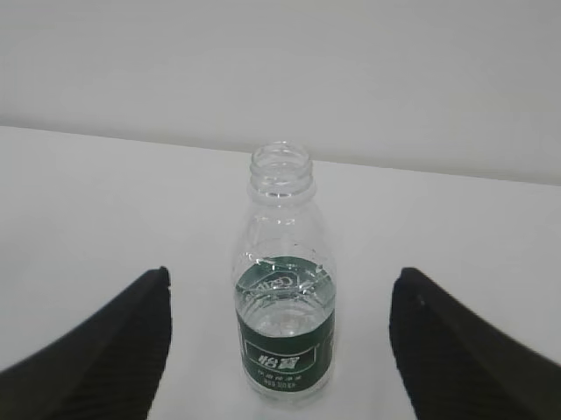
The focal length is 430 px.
**Question:** 5 cm forward along the gripper axis — would that still leave it short of the bottle at (283, 271)? Return JSON.
**Answer:** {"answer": true}

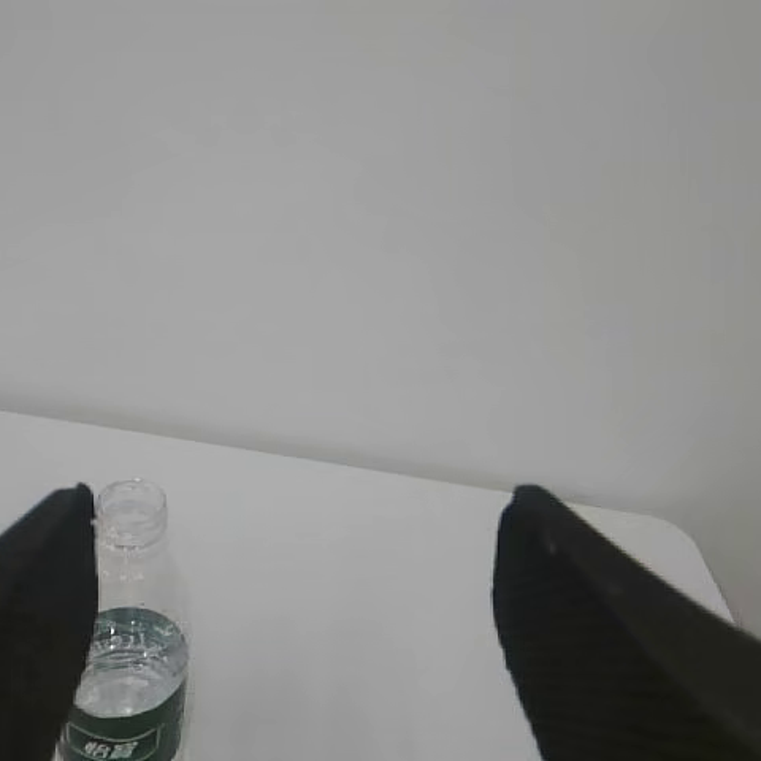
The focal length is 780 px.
**Question:** 40 cm forward along the gripper axis — would that still leave it short of the bottle at (129, 698)? Return JSON.
**Answer:** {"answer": false}

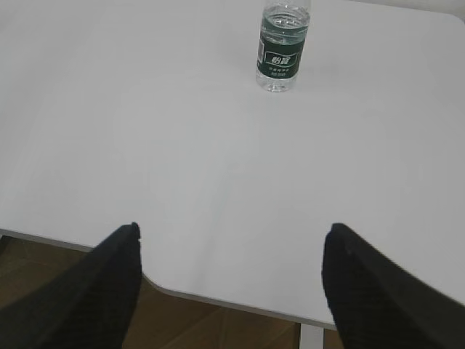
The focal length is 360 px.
**Question:** 90 cm forward along the gripper axis — would that still leave it short of the bottle at (286, 17)? Return JSON.
**Answer:** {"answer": false}

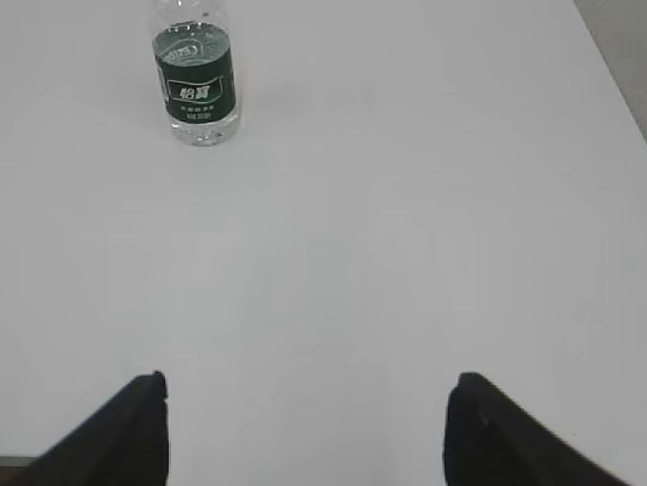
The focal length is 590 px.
**Question:** 20 cm forward along the gripper axis — would that still leave it short of the bottle at (189, 30)? Return JSON.
**Answer:** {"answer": true}

